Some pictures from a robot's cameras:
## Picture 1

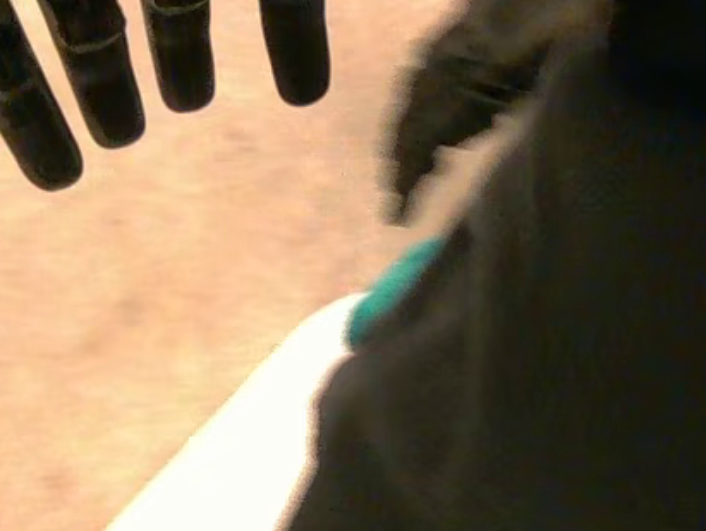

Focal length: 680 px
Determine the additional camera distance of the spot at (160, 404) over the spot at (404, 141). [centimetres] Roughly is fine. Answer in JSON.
{"value_cm": 40}

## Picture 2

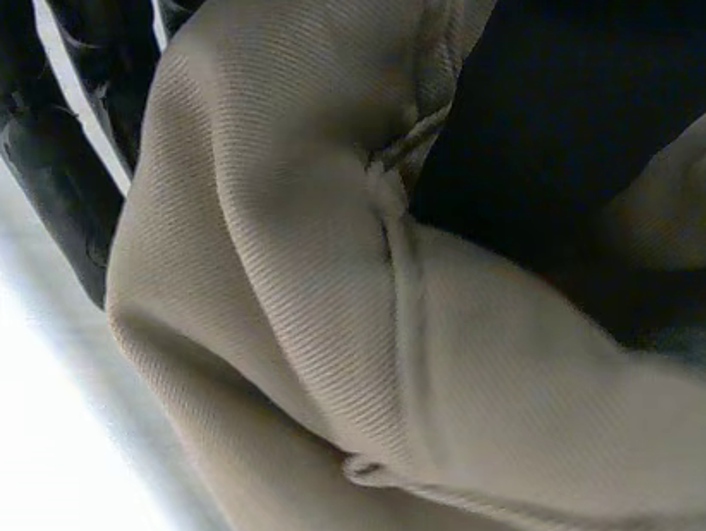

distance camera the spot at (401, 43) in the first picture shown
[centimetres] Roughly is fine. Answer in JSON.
{"value_cm": 137}

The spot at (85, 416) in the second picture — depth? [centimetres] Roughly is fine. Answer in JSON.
{"value_cm": 57}

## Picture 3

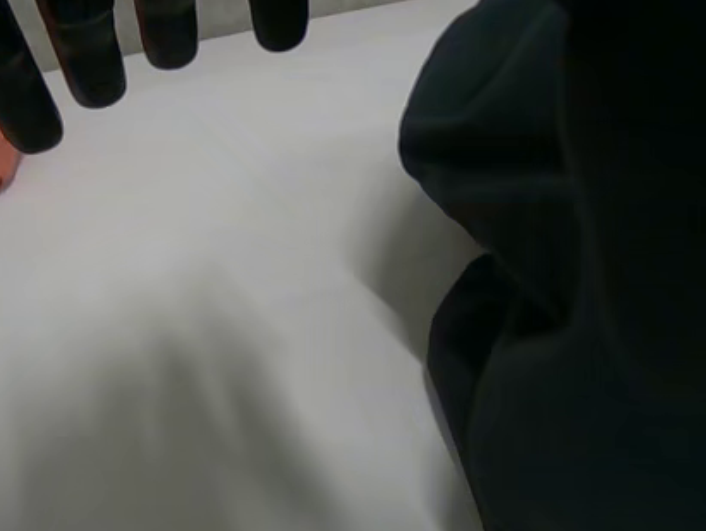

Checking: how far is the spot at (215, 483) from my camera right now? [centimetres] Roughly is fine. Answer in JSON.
{"value_cm": 19}

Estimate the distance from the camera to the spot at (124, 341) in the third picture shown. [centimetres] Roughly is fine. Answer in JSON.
{"value_cm": 25}

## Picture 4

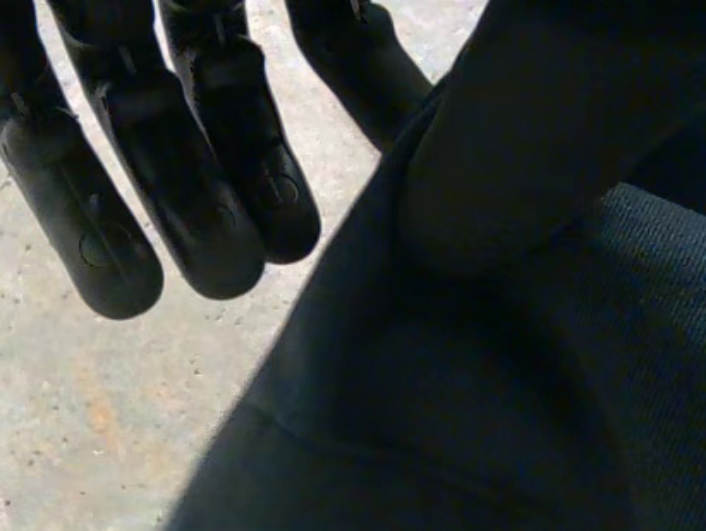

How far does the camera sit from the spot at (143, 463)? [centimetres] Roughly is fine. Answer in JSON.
{"value_cm": 57}

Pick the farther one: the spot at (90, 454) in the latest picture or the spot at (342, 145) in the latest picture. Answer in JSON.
{"value": "spot at (342, 145) in the latest picture"}

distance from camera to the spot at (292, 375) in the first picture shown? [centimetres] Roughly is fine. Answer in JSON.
{"value_cm": 74}

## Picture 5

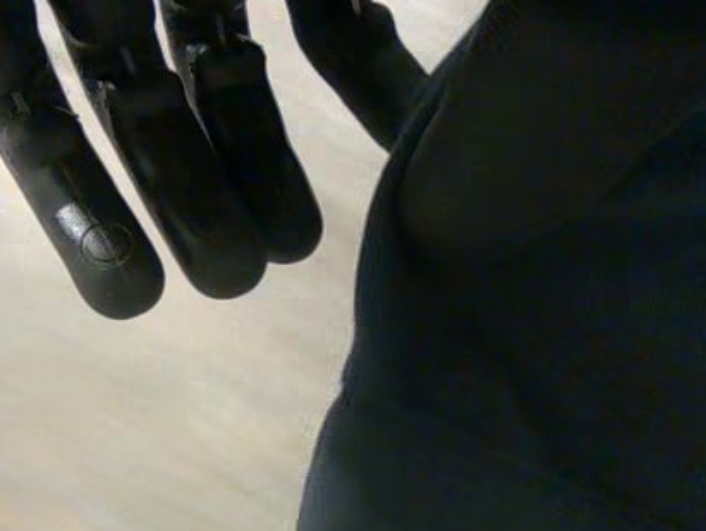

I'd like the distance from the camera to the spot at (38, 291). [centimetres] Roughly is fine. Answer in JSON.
{"value_cm": 58}

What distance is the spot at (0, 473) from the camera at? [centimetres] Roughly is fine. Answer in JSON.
{"value_cm": 54}

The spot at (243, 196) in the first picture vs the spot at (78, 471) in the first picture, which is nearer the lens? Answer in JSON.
{"value": "spot at (78, 471) in the first picture"}

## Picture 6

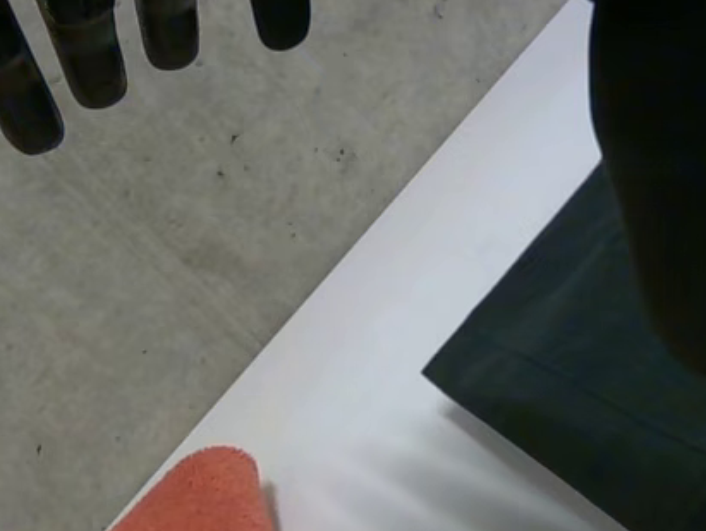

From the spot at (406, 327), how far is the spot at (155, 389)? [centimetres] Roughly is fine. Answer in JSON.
{"value_cm": 29}

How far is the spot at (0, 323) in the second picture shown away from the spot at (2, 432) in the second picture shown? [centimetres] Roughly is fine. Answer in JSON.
{"value_cm": 9}

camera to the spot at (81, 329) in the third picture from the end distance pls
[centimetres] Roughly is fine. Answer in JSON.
{"value_cm": 61}

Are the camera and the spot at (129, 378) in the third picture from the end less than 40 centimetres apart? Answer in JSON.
{"value": false}

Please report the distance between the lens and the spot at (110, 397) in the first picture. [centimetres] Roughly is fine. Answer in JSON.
{"value_cm": 69}

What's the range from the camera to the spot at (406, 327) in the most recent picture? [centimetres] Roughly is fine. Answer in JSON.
{"value_cm": 47}

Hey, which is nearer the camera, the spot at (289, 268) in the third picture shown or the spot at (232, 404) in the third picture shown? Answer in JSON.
{"value": "spot at (232, 404) in the third picture shown"}

